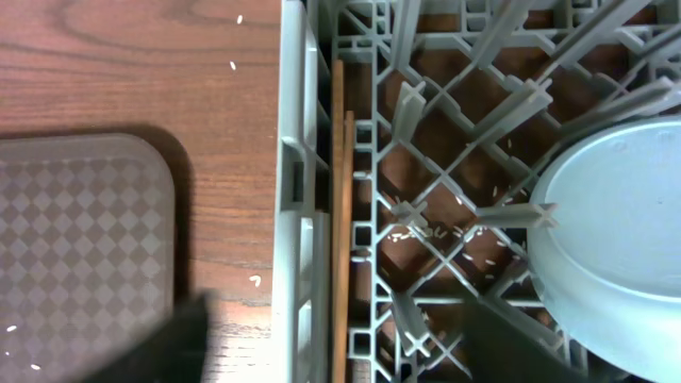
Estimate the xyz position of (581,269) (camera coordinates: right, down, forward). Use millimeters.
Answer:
(98, 32, 138)

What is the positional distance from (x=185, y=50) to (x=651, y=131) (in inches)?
11.35

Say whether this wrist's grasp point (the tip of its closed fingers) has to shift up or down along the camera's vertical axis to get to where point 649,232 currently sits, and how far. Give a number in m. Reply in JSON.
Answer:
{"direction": "up", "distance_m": 0.018}

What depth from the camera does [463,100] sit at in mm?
231

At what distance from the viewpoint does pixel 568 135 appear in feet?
0.68

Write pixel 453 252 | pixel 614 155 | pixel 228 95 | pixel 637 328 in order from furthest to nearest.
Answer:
1. pixel 228 95
2. pixel 453 252
3. pixel 614 155
4. pixel 637 328

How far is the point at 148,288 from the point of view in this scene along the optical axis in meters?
0.24

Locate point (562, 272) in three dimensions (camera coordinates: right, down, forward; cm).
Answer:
(9.5, 3.5, 14.5)

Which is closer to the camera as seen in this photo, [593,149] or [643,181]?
[643,181]

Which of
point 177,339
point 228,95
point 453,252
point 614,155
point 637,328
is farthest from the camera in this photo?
point 228,95

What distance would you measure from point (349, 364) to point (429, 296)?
0.214 ft

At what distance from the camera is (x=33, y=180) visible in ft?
0.85

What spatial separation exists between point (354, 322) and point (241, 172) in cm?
12.9

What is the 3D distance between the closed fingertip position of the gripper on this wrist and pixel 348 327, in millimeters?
130

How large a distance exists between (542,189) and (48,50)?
365 millimetres

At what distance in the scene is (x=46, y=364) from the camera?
0.805 feet

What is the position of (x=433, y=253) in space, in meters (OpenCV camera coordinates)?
(0.060, 0.040, 0.215)

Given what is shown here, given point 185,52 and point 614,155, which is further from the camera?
point 185,52

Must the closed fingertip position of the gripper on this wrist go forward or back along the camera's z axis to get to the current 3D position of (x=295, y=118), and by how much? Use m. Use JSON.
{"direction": "forward", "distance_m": 0.052}

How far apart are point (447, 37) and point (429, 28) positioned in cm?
2.0

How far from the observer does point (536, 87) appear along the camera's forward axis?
14.3 cm

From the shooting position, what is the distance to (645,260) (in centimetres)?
12.7

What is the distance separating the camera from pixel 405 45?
207 mm

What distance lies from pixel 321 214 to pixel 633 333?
0.14m

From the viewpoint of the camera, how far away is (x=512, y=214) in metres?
0.16

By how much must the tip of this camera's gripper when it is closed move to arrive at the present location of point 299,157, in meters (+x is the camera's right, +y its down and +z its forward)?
(-0.017, -0.049, 0.059)

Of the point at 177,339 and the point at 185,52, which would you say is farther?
the point at 185,52
